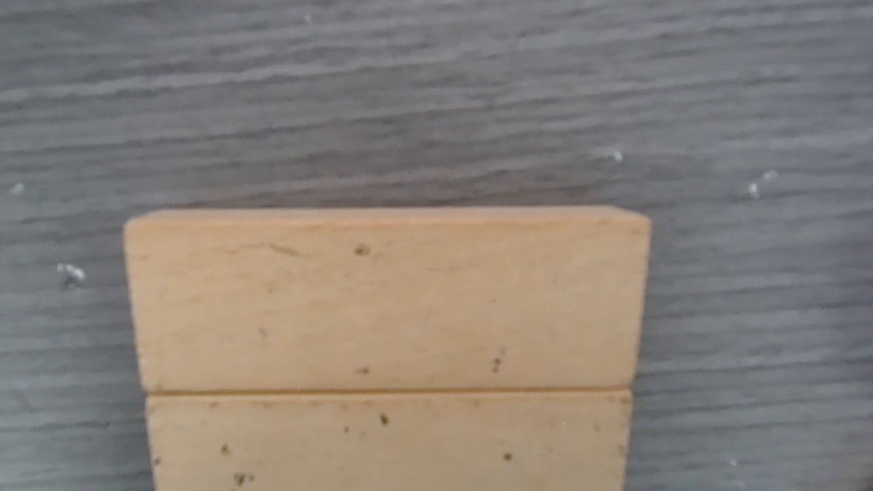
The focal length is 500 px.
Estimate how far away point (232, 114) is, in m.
0.08
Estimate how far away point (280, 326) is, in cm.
7.2
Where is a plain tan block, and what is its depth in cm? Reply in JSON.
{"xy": [481, 298], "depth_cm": 7.1}
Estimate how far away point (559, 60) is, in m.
0.08
